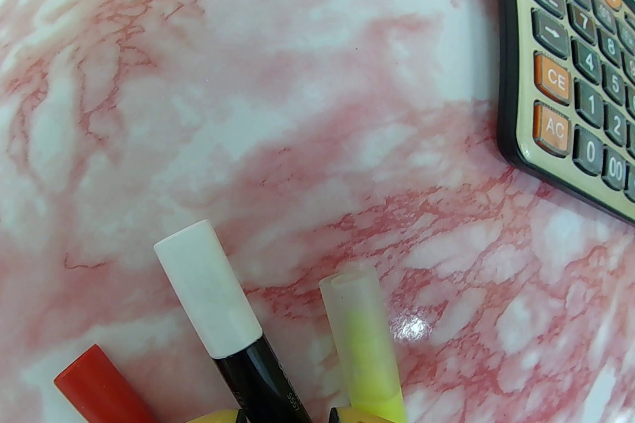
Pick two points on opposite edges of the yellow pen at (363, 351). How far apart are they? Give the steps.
Actual size ≈ 1.5 cm
Opposite edges: (339, 358), (393, 344)
Size in pixels = √((393 - 339)² + (358 - 344)²) = 56 px
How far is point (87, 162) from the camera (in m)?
0.09
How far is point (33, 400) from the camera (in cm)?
9.0
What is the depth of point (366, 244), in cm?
10.3
